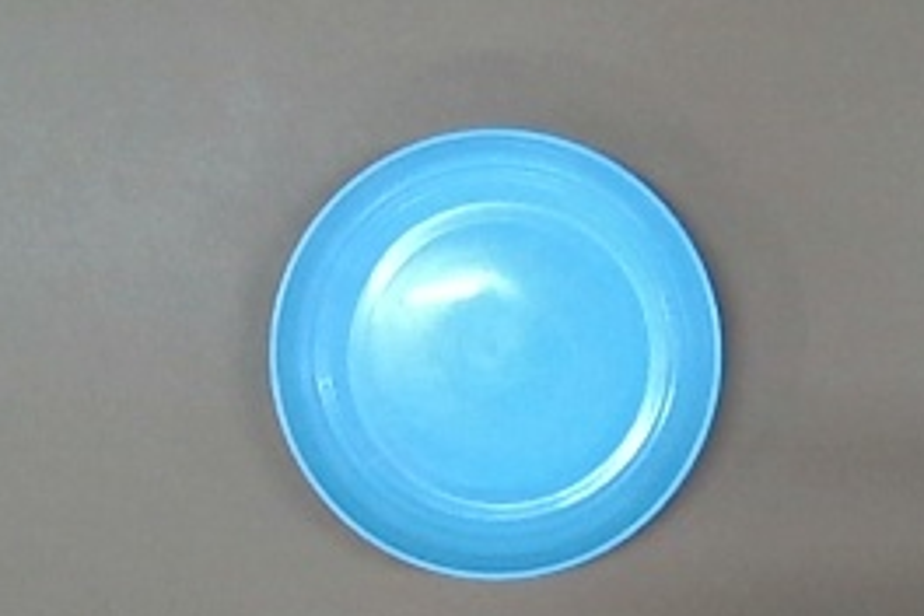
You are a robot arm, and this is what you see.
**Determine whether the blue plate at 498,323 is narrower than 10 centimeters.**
no

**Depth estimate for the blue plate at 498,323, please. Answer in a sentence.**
Measured from the camera, the blue plate at 498,323 is 621 millimeters away.

